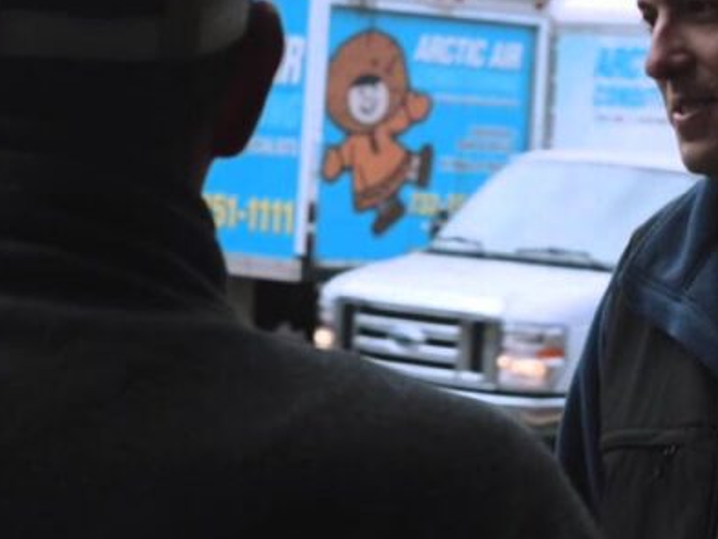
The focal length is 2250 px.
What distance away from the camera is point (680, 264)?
2.83m

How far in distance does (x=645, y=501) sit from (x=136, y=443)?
1.55 meters

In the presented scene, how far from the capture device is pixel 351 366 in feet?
4.37

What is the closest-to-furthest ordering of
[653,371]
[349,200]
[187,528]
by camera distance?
[187,528] < [653,371] < [349,200]

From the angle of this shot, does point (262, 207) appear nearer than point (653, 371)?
No

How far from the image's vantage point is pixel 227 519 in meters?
1.26

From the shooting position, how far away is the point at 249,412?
4.21ft

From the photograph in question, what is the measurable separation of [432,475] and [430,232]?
50.0ft

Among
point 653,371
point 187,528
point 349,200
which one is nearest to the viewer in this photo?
point 187,528

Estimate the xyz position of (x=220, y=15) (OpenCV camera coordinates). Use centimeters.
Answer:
(-9, -16, 138)

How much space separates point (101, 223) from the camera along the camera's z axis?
133cm

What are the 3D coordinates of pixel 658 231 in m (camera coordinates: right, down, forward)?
(0.39, -0.05, 2.91)

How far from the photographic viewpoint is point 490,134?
17.9m

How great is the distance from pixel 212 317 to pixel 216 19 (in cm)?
19

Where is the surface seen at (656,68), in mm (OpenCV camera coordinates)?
(365, -246, 2756)

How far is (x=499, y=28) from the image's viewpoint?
17.9 metres

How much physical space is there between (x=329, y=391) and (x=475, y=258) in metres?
11.2

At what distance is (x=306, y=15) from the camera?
16689mm

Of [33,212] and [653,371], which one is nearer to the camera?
[33,212]

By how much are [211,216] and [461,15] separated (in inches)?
641

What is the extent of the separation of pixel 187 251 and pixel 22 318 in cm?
12

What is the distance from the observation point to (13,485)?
126 centimetres

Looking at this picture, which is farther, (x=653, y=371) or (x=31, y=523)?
(x=653, y=371)
